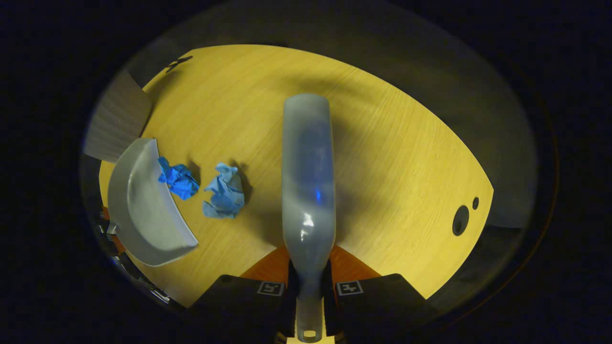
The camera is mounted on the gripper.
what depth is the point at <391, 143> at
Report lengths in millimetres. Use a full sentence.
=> The point at <391, 143> has a depth from the camera of 161 millimetres.
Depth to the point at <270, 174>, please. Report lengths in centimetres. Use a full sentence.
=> The distance between the lens and the point at <270, 174> is 15.2 centimetres.
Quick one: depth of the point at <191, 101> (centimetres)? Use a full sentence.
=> The range from the camera to the point at <191, 101> is 17.0 centimetres.
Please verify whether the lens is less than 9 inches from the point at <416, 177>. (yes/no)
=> yes
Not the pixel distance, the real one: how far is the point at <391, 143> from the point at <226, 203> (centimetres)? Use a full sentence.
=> A straight line from the point at <391, 143> to the point at <226, 203> would be 19.5 centimetres long.
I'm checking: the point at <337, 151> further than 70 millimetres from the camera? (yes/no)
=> yes
